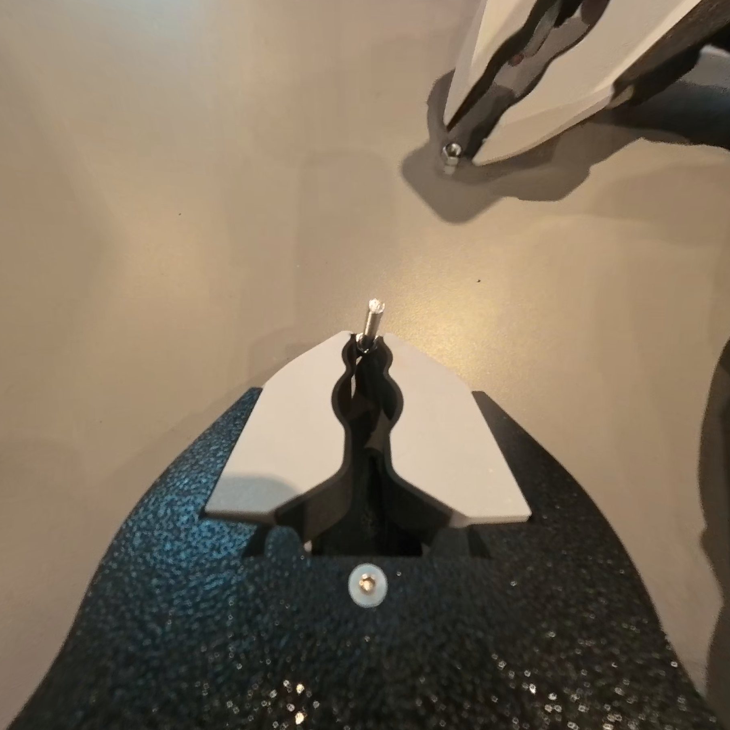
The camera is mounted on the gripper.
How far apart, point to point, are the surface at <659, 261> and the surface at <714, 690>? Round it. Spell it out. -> seven inches
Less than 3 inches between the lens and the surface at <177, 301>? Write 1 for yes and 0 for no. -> 0
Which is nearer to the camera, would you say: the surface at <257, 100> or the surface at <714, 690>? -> the surface at <714, 690>
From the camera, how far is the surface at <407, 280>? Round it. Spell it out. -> six inches
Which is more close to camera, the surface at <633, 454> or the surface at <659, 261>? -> the surface at <633, 454>
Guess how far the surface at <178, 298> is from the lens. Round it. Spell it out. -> six inches
